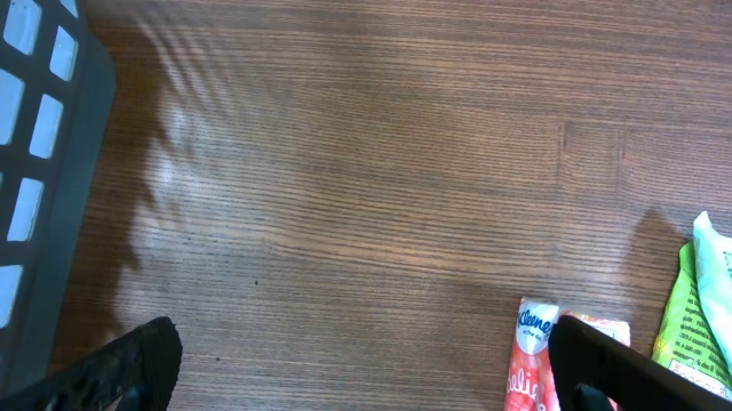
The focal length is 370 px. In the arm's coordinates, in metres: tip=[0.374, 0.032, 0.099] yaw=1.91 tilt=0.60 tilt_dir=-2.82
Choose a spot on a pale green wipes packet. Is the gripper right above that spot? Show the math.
Pale green wipes packet: at (687, 353)
Going straight down, the gripper lands at: (361, 296)
Gap right in the picture ≈ 0.169 m
Gap up in the picture ≈ -0.027 m
Picture right, in the arm's axes = (cos(yaw), sin(yaw)) = (cos(1.91), sin(1.91)) = (-0.333, 0.943)
Picture up, in the arm's axes = (-sin(yaw), cos(yaw)) = (-0.943, -0.333)
Move = gap right · picture right + gap up · picture up = 0.169 · (-0.333, 0.943) + (-0.027) · (-0.943, -0.333) = (-0.031, 0.168) m
New position = tip + move = (0.374, 0.032) + (-0.031, 0.168) = (0.343, 0.200) m
Distance to move = √((-0.031)² + 0.168²) = 0.171 m
Lined up (within 0.02 m)? 0.171 ≥ 0.02, so no
